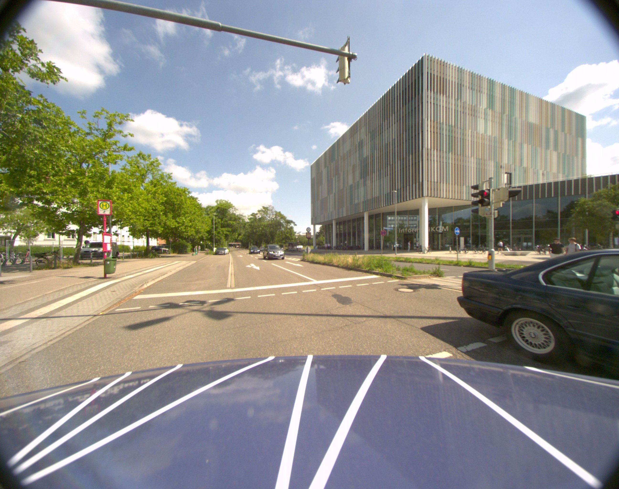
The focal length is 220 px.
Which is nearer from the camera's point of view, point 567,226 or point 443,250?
point 567,226

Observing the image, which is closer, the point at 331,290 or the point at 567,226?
the point at 331,290

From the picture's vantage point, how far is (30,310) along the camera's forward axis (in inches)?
218

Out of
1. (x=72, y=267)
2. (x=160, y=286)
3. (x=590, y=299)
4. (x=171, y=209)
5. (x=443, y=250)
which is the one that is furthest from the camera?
(x=443, y=250)

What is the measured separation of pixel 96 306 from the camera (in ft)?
19.7

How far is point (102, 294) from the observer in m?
7.04

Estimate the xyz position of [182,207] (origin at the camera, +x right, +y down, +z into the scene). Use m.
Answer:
(-16.28, -5.02, 27.50)

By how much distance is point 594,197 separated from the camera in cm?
1707

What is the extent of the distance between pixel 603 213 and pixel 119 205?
33683 mm

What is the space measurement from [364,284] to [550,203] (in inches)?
1604

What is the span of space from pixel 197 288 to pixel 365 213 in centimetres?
4024

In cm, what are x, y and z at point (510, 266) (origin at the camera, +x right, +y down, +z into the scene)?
(280, 27, 304)

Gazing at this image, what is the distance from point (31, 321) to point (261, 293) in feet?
17.7

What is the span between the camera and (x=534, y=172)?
1548 inches

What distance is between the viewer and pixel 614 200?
1615 centimetres

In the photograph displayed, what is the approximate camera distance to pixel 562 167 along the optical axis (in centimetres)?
4283

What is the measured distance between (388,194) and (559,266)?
37927 millimetres

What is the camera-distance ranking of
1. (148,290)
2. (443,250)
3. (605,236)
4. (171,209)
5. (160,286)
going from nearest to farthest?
(148,290) → (160,286) → (605,236) → (171,209) → (443,250)

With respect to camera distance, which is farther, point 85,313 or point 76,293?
point 76,293

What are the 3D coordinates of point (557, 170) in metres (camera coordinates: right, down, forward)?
(47.77, -14.73, 42.11)

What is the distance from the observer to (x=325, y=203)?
61865 mm

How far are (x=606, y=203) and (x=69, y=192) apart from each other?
35.6 m

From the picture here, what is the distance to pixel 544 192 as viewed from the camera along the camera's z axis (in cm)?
3218
